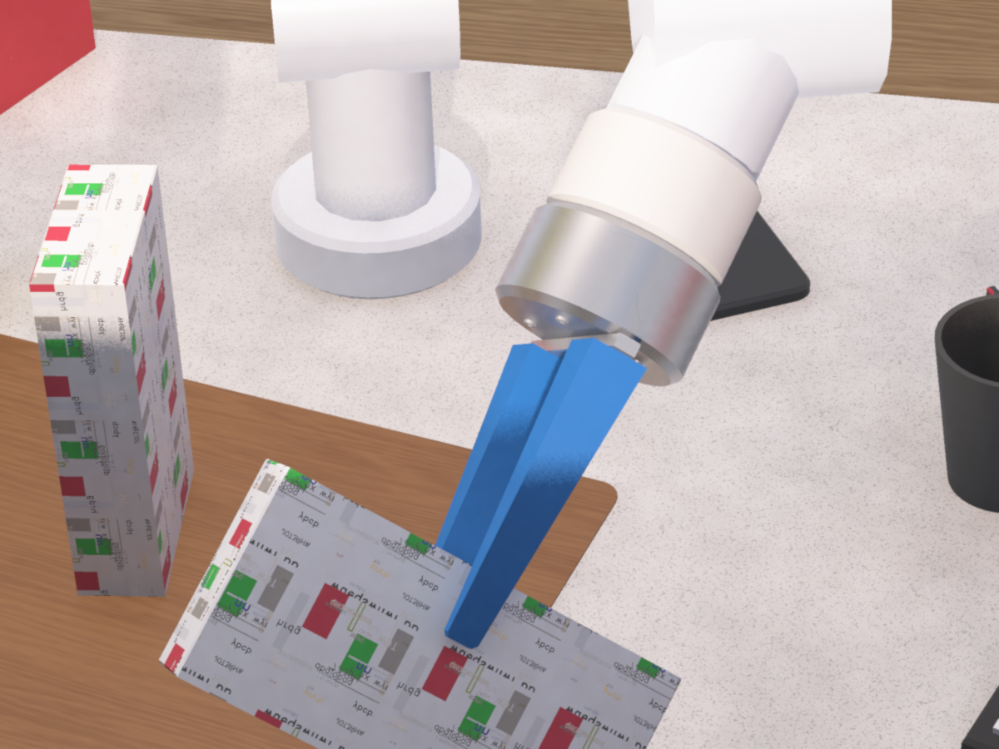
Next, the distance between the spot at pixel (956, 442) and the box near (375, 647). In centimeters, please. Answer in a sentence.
The actual distance between the spot at pixel (956, 442) and the box near (375, 647) is close to 37.0 cm.
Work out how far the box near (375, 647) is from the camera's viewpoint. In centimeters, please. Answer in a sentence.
The box near (375, 647) appears at a camera distance of 102.5 cm.
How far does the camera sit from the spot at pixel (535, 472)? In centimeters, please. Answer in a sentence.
The spot at pixel (535, 472) appears at a camera distance of 102.7 cm.
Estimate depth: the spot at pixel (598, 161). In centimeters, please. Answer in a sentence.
Seen from the camera, the spot at pixel (598, 161) lies at a depth of 105.6 cm.
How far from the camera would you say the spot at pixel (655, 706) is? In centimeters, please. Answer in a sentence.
The spot at pixel (655, 706) sits 105.8 cm from the camera.
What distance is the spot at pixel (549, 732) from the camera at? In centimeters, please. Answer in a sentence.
The spot at pixel (549, 732) lies at roughly 104.6 cm from the camera.
